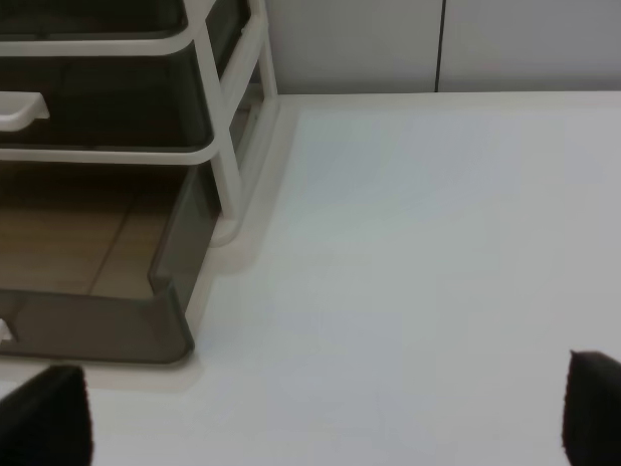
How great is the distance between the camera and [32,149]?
0.422 meters

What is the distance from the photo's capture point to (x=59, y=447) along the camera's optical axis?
3.83 inches

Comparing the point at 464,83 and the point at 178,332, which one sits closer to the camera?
the point at 178,332

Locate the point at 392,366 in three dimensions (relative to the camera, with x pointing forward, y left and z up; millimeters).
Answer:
(412, -55, -90)

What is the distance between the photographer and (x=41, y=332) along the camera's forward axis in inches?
15.47

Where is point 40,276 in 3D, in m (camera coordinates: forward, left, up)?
(0.458, 0.200, -0.032)

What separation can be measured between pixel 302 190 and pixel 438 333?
0.587 ft

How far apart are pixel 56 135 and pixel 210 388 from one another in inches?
7.92

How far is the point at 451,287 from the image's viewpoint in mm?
455

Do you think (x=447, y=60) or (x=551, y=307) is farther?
(x=447, y=60)

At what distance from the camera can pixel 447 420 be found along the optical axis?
383 millimetres

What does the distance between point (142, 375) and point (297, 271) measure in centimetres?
13.5

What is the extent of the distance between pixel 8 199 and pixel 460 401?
1.287ft

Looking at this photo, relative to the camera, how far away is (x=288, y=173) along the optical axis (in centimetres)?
55.0

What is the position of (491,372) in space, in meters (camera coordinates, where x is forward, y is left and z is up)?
(0.405, -0.119, -0.091)

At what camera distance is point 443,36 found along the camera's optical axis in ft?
2.006

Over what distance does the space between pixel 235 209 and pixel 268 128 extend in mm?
130

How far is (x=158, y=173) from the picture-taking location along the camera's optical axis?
1.691ft

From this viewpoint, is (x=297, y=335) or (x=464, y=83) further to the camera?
(x=464, y=83)

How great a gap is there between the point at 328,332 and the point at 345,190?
0.146 meters

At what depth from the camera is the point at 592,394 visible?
10.0 cm
